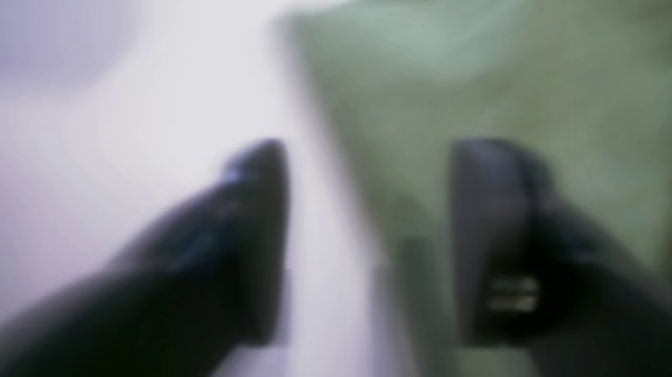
[INFO] camera depth of the spot at (393,371): 0.184m
[INFO] the spot at (1,204) distance from viewpoint: 0.227m
[INFO] Distance (the spot at (393,371), the spot at (14,294)): 0.164m
[INFO] the spot at (304,146) observed depth: 0.202m
[INFO] the spot at (32,209) z distance from camera: 0.225m
[INFO] the spot at (14,294) distance to camera: 0.221m
